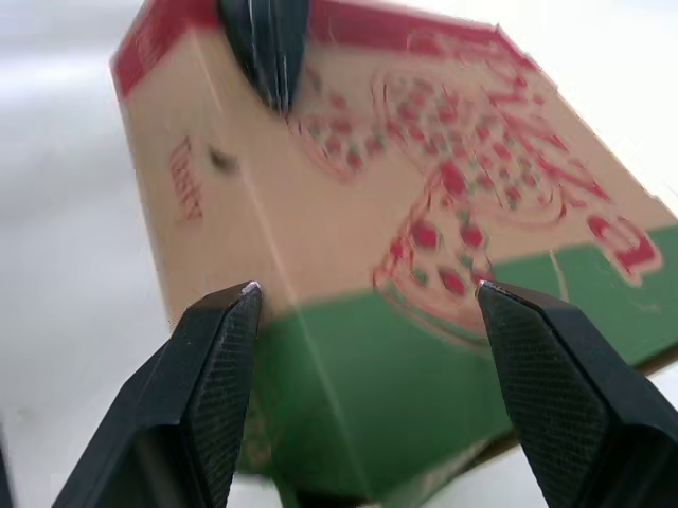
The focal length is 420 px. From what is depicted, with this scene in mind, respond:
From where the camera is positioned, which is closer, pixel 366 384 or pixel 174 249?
pixel 366 384

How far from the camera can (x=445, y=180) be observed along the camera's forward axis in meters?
0.157

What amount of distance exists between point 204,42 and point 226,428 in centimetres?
13.3

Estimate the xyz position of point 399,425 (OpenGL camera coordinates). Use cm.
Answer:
(1.4, -3.9, -9.6)

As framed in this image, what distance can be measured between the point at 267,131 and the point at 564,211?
12.7cm

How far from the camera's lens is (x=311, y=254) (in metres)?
0.115

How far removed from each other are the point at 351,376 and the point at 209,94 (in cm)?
10.2

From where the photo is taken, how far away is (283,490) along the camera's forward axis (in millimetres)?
102

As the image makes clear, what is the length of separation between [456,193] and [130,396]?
12.7 centimetres

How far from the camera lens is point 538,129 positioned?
0.210 meters

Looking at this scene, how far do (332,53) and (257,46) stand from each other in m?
0.052

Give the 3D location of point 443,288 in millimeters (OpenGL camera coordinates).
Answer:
(31, -10, -126)

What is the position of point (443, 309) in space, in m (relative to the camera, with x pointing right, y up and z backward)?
(0.030, -0.015, -0.120)

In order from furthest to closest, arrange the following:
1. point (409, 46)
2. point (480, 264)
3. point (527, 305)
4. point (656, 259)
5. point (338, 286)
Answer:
point (409, 46)
point (656, 259)
point (480, 264)
point (338, 286)
point (527, 305)

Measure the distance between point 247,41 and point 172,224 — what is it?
0.227ft

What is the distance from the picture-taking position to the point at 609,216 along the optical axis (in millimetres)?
185

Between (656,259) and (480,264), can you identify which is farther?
(656,259)

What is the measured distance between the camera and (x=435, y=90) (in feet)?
0.640

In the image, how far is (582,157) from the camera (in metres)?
0.209

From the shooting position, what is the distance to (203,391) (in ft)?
0.208

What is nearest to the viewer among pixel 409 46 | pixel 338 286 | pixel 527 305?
pixel 527 305

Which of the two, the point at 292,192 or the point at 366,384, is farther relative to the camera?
the point at 292,192

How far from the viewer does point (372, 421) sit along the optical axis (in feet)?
0.309
